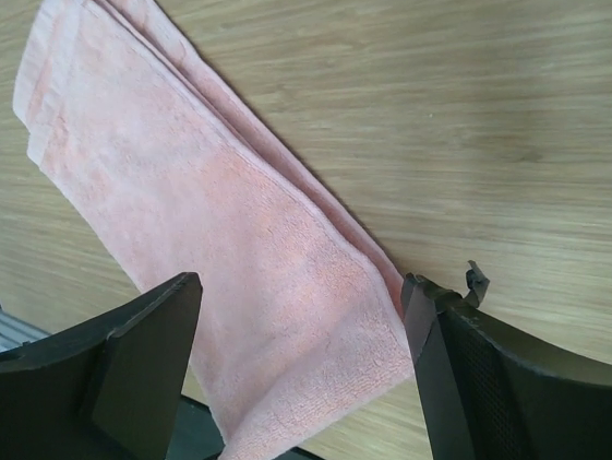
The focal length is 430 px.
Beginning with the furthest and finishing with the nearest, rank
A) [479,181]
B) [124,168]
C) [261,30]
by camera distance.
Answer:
[124,168] > [261,30] > [479,181]

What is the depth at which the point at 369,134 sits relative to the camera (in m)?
0.233

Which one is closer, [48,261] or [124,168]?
[124,168]

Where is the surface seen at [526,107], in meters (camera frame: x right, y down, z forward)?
(0.098, -0.054, 0.188)

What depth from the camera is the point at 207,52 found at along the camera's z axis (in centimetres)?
27.6

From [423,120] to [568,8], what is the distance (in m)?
0.073

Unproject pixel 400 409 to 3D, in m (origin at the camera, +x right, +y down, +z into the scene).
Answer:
(0.063, 0.119, 0.282)

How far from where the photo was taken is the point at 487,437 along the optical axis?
82 mm

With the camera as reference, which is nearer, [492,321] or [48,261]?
[492,321]

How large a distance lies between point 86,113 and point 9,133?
17.6 centimetres

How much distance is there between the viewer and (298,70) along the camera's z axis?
0.801 ft

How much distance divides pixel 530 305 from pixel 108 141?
12.85 inches

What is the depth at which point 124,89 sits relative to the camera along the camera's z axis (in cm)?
32.1

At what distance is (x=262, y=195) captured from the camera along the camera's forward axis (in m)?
0.275

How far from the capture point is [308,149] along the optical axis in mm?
258

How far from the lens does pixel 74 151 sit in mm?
380

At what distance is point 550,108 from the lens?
18.3cm

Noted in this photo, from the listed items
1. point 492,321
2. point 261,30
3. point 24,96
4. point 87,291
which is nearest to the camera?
point 492,321

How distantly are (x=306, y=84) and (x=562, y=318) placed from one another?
0.598 feet

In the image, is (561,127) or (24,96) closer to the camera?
(561,127)

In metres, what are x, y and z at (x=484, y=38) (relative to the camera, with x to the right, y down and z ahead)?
(0.080, -0.085, 0.189)

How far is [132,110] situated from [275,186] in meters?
0.140

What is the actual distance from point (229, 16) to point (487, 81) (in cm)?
15.7
